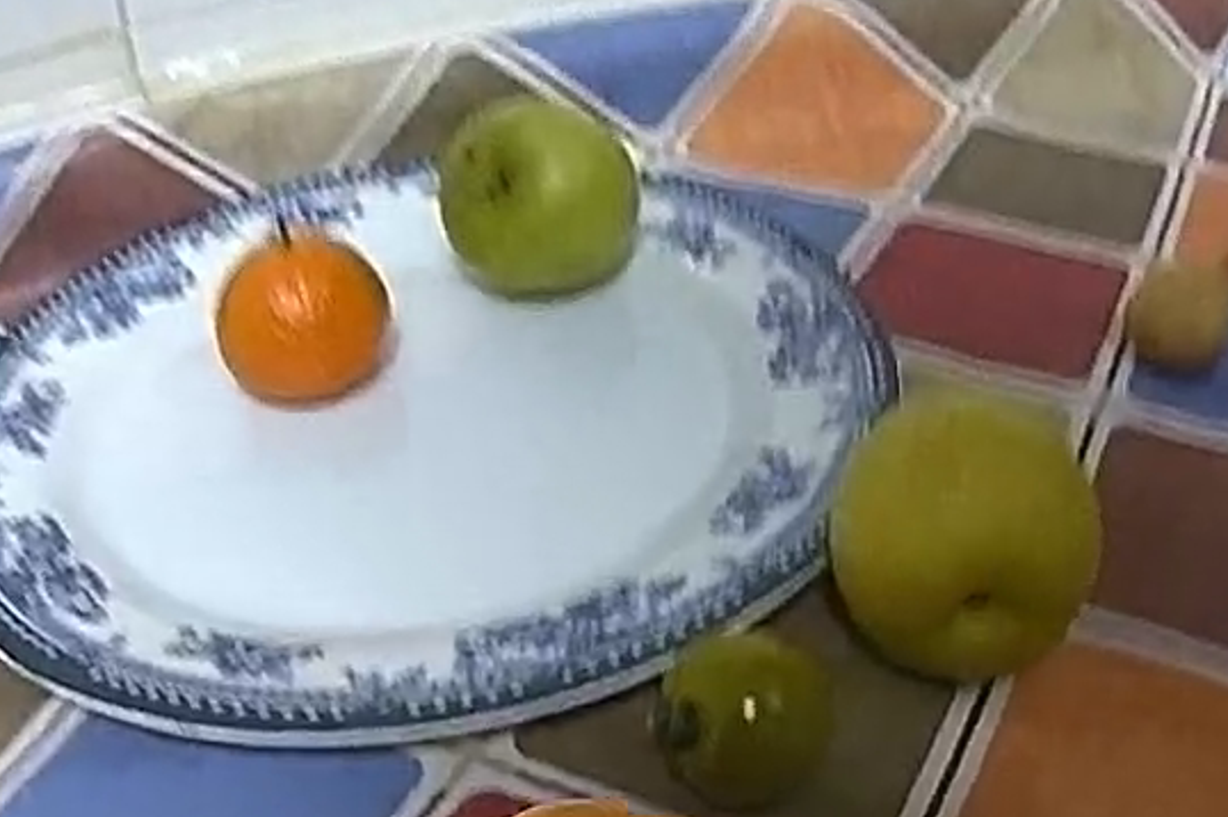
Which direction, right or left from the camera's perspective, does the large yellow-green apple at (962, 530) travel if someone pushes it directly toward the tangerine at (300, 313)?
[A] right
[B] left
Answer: B
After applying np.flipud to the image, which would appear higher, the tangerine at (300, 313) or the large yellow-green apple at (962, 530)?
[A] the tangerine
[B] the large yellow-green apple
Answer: B
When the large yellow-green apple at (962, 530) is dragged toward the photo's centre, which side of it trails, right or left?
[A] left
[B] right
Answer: B
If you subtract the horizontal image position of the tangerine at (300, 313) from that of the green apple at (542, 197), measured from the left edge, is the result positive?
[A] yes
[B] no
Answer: A
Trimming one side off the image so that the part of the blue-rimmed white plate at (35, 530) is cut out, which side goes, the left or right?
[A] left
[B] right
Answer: A
